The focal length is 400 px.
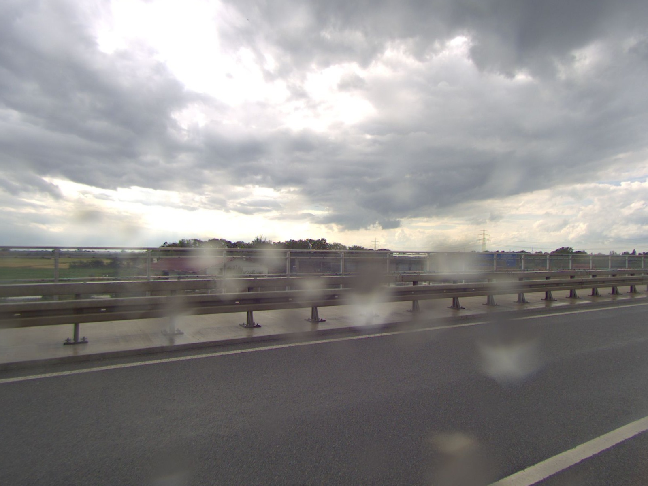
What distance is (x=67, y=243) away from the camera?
8.14 meters

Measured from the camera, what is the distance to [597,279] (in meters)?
13.1

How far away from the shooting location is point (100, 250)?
336 inches

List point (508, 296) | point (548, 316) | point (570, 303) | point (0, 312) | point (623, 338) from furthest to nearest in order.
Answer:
point (508, 296), point (570, 303), point (548, 316), point (623, 338), point (0, 312)

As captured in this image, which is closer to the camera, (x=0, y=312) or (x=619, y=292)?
(x=0, y=312)

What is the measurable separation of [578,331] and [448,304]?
2.85 m

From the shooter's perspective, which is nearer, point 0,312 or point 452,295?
point 0,312

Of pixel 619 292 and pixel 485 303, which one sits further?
pixel 619 292

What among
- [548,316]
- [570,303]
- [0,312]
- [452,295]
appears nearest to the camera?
[0,312]

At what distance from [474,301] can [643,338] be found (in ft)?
12.5

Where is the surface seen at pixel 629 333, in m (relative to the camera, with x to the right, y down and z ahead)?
(5.46, 1.55, 7.31)

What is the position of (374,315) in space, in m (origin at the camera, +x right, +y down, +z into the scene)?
(1.01, 1.39, 8.03)

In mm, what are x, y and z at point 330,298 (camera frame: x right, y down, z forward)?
(124, 1005, 7542)

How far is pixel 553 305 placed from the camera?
10.5m

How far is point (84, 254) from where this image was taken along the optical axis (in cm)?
838

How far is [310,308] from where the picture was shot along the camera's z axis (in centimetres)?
769

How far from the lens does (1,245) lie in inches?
299

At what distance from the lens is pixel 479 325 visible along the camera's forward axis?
7.70 metres

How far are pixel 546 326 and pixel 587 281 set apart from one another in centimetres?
616

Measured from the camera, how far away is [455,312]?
878 centimetres

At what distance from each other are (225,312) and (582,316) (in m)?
7.88

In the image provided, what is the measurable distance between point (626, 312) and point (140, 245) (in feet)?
37.9

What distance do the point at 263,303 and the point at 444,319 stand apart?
3854mm
